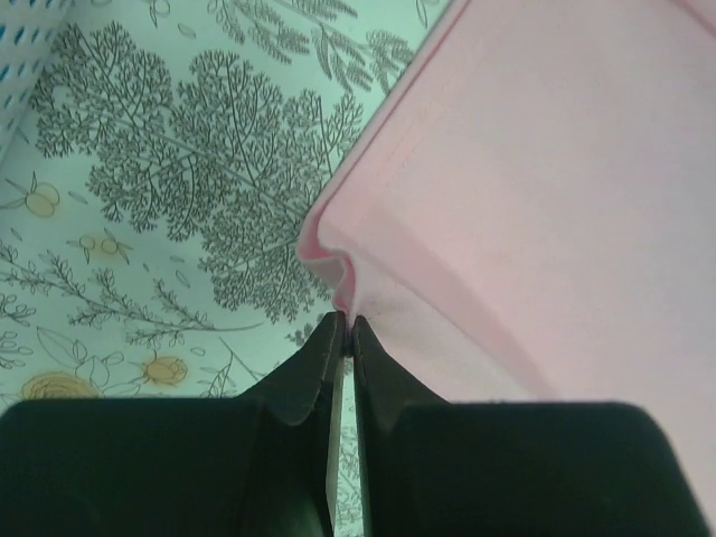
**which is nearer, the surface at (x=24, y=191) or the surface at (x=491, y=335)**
The surface at (x=24, y=191).

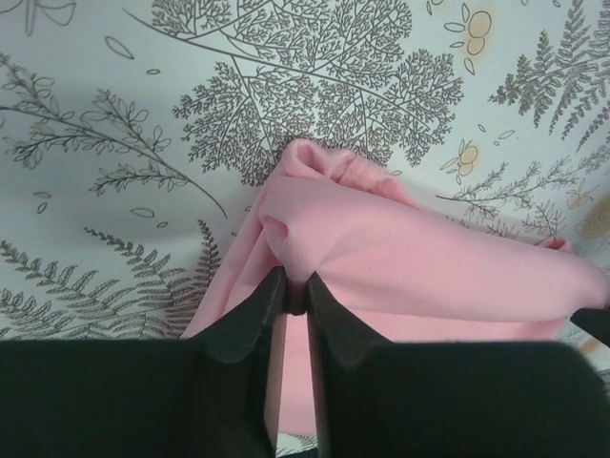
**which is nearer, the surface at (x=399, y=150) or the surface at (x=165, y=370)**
The surface at (x=165, y=370).

